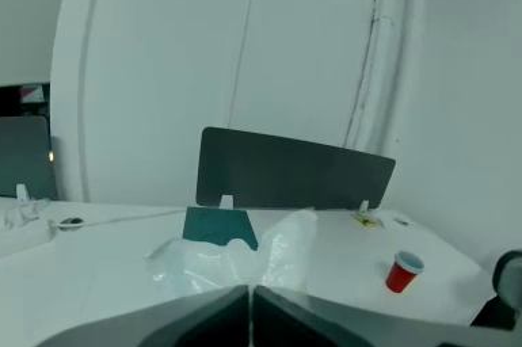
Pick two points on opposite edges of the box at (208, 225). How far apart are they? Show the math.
Actual size ≈ 15.1 cm
Opposite edges: (185, 222), (253, 231)
Size in pixels = √((253 − 185)² + (231 − 222)²) = 69 px
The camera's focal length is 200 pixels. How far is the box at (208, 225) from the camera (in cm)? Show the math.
Depth = focal length × actual size / size in pixels = 200 × 15.1 / 69 = 43.8 cm
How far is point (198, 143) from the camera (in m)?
0.64
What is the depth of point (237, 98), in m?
0.62
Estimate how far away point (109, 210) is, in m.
0.52
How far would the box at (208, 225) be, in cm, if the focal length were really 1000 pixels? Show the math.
Depth = focal length × actual size / size in pixels = 1000 × 15.1 / 69 = 218.8 cm
